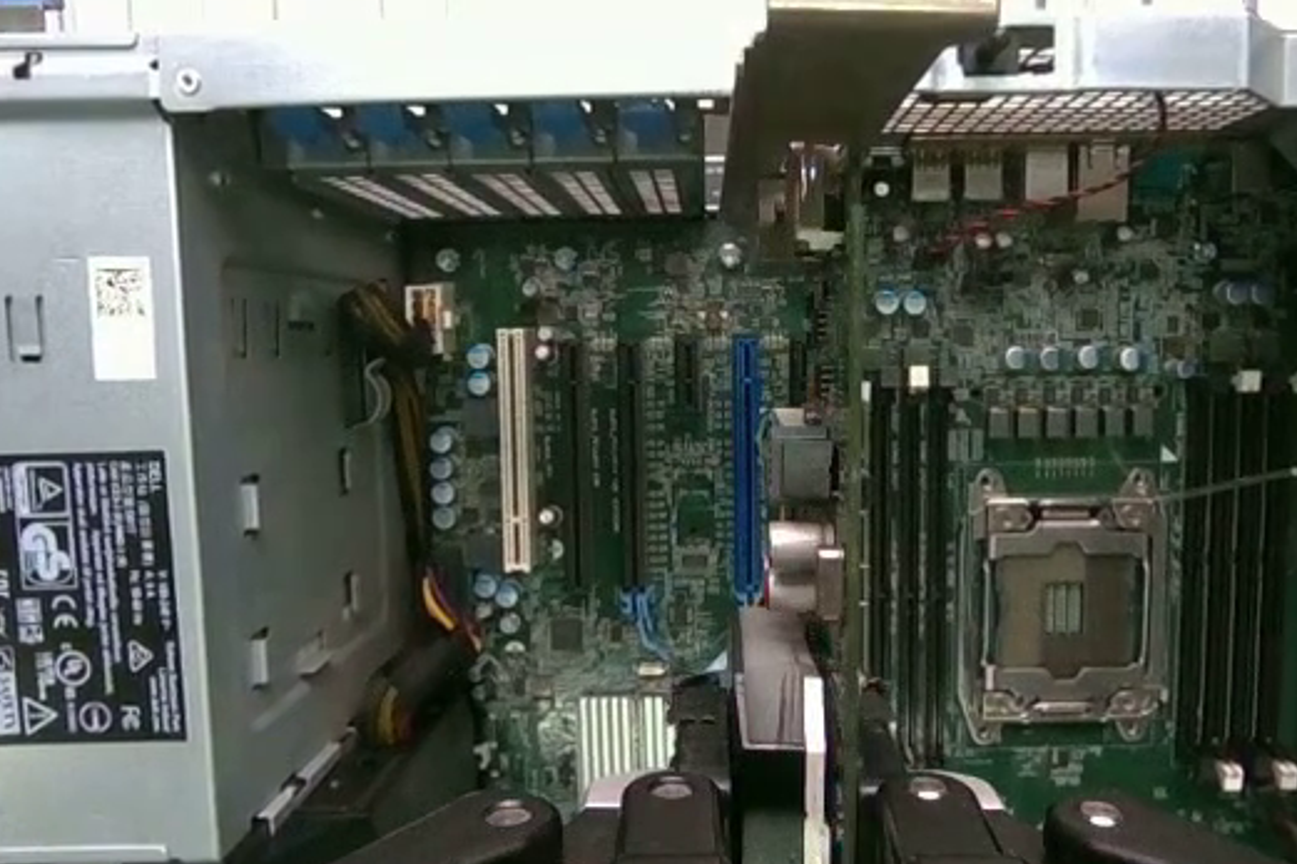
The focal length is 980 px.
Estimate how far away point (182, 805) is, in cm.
21.6
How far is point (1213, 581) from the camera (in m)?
0.357
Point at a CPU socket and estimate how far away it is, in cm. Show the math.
Pixel: (1064, 643)
Opposite edges: (1066, 499), (1066, 720)
Apparent size = 720 − 499 = 221 px
Actual size ≈ 8.2 cm
Depth = focal length × actual size ÷ apparent size = 980 × 8.2 ÷ 221 = 36.4 cm
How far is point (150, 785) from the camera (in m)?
0.215
